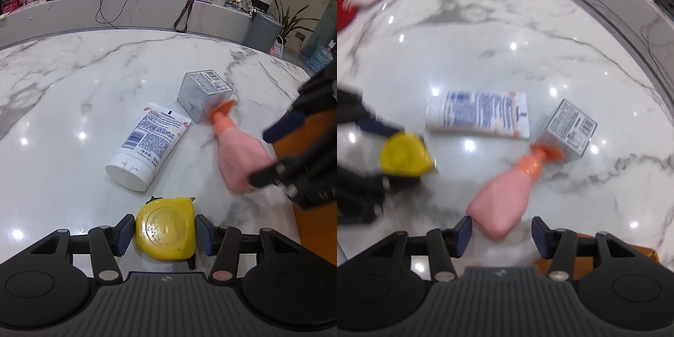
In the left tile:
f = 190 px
- Would you say the soft white lotion tube seen at (148, 145) is behind the rounded yellow tape measure seen at (165, 228), depth-wise, from the camera's view?
A) Yes
B) No
- A
- Give me the range from the camera to the point at (237, 117).
A) 0.257 m
B) 0.625 m
C) 0.401 m
D) 0.974 m
- A
- Please give distance of the rounded yellow tape measure seen at (165, 228) from the glossy white marble table seen at (49, 104).
A) 0.146 m
B) 0.216 m
- B
- Which is nearest the camera out of the point at (171, 214) and the glossy white marble table seen at (49, 104)?
A) the glossy white marble table seen at (49, 104)
B) the point at (171, 214)
- B
